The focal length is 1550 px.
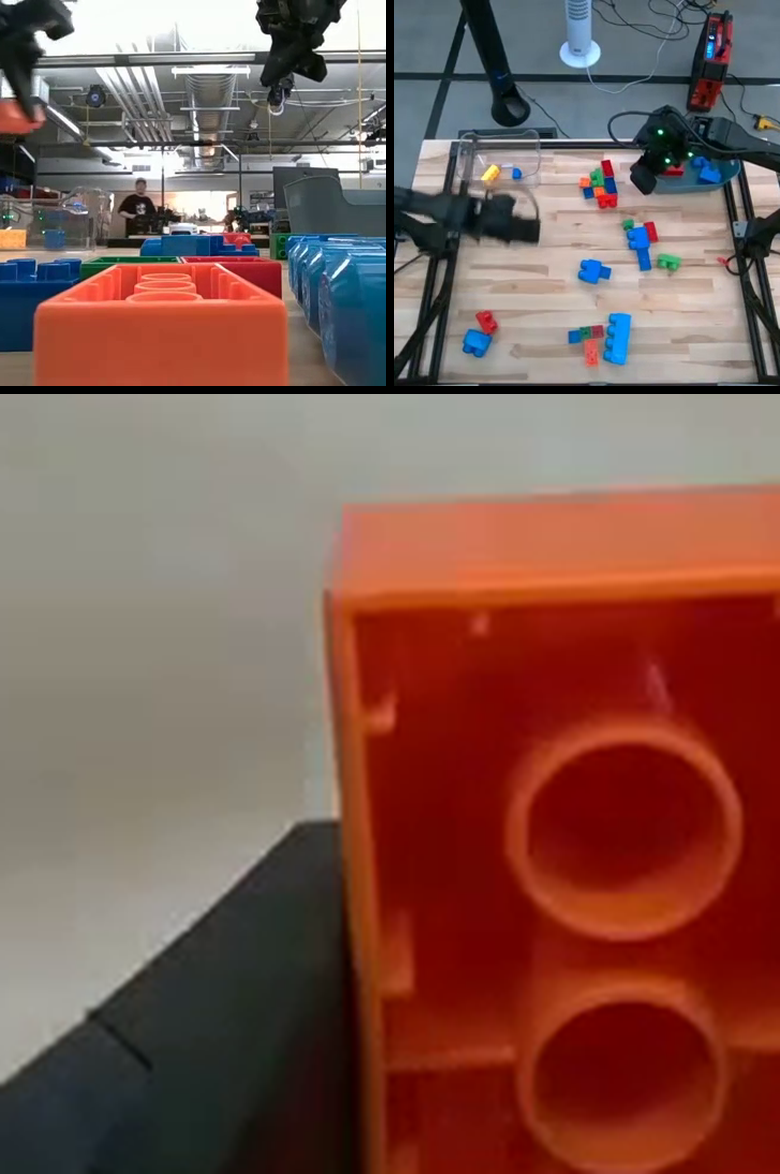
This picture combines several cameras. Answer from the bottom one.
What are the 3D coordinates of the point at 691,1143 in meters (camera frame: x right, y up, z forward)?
(0.016, -0.019, 0.085)

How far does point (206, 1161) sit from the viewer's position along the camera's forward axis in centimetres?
6.5

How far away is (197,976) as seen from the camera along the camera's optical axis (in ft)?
0.271

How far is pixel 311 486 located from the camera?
253 millimetres

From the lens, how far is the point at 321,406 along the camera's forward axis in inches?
9.90

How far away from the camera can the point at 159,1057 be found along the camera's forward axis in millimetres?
74

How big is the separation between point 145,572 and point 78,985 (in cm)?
6.7

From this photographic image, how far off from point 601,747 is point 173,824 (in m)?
0.181

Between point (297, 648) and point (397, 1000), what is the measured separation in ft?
0.571

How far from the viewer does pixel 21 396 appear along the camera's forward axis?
0.786 feet

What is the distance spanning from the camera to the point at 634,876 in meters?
0.083

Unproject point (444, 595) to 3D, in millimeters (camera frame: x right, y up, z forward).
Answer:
(3, 10, 77)

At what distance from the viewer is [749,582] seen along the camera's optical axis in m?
0.077

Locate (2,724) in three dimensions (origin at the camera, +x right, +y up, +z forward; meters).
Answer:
(-0.060, 0.010, 0.244)

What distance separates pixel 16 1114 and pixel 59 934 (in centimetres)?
18.5

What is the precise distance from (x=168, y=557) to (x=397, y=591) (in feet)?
0.578

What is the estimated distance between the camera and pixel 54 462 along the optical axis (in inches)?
9.53
